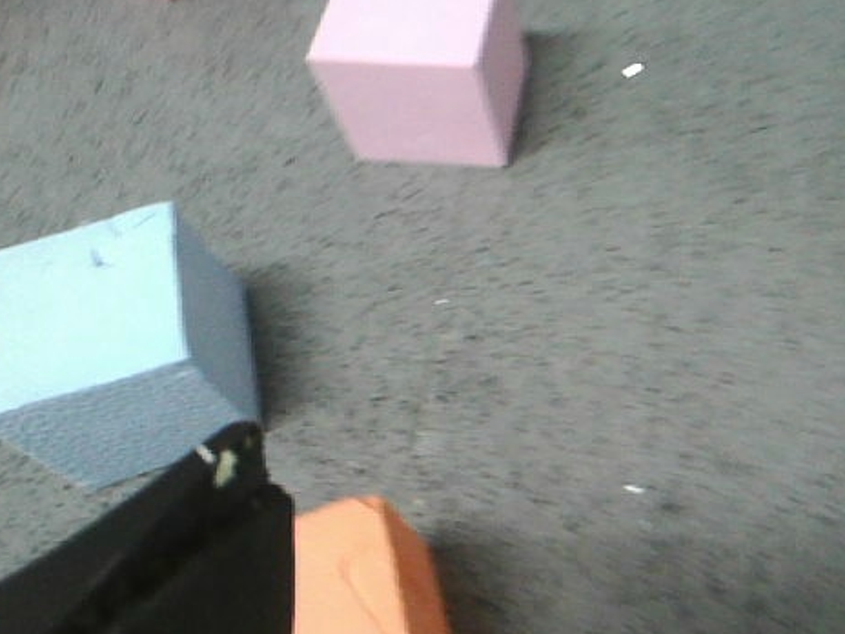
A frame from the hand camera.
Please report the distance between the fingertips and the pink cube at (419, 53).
9.1 in
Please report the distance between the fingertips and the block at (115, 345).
7.9 in
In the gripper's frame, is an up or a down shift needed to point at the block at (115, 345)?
down
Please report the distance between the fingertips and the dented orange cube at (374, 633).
4.9 in
